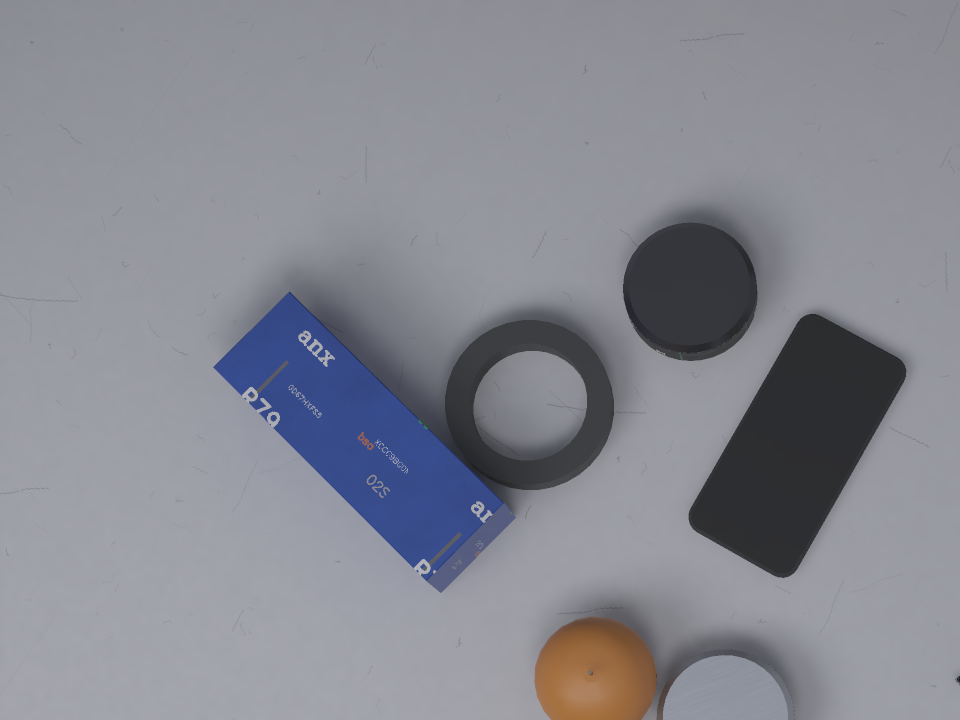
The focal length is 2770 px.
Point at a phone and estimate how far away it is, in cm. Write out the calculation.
Position in the image: (797, 445)
Edges: (735, 553), (858, 336)
Apparent size = √((858 − 735)² + (553 − 336)²) = 249 px
Real size ≈ 15.9 cm
Depth = focal length × real size ÷ apparent size = 2770 × 15.9 ÷ 249 = 176.9 cm
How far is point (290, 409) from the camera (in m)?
1.74
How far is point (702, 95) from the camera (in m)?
1.82
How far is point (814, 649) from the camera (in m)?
1.74
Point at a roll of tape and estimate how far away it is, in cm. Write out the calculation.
Position in the image: (504, 347)
Edges: (491, 329), (567, 481)
Apparent size = √((567 − 491)² + (481 − 329)²) = 170 px
Real size ≈ 11.0 cm
Depth = focal length × real size ÷ apparent size = 2770 × 11.0 ÷ 170 = 179.2 cm
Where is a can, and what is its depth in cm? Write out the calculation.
Position in the image: (690, 291)
Edges: (690, 223), (690, 360)
Apparent size = 360 − 223 = 137 px
Real size ≈ 8.8 cm
Depth = focal length × real size ÷ apparent size = 2770 × 8.8 ÷ 137 = 177.9 cm
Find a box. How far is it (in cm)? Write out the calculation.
Position in the image: (365, 442)
Edges: (252, 328), (477, 554)
Apparent size = √((477 − 252)² + (554 − 328)²) = 319 px
Real size ≈ 20.2 cm
Depth = focal length × real size ÷ apparent size = 2770 × 20.2 ÷ 319 = 175.4 cm
